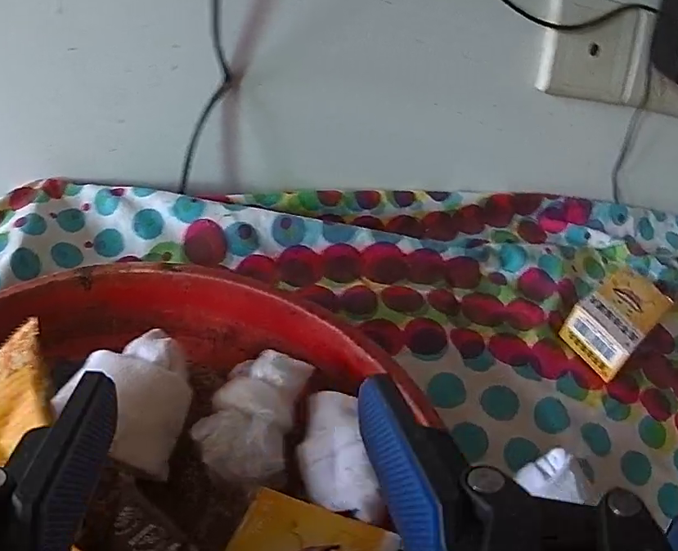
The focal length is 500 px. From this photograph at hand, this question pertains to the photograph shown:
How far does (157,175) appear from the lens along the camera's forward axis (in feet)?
1.247

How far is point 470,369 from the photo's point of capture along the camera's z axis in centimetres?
30.4

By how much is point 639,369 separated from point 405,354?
17.9cm

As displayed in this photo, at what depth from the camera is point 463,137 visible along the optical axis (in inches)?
15.19

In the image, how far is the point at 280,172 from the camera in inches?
15.39

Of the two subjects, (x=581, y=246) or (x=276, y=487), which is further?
(x=581, y=246)

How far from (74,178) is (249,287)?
0.210 m

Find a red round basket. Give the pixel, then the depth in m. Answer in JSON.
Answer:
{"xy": [211, 291], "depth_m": 0.292}

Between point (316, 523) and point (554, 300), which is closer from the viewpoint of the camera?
point (316, 523)

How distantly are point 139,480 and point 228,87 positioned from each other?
0.270 metres

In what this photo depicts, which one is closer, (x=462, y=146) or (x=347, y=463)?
(x=347, y=463)

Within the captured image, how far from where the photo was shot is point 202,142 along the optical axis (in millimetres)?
366

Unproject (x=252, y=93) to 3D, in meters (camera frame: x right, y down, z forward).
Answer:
(-0.060, -0.133, 0.346)

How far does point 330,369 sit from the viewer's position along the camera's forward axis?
28.0 cm

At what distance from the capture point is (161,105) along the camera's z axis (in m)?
0.342

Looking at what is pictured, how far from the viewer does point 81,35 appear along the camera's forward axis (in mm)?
297

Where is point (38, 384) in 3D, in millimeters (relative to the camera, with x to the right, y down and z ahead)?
(-124, 48, 179)

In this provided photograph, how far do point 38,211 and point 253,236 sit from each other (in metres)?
0.170
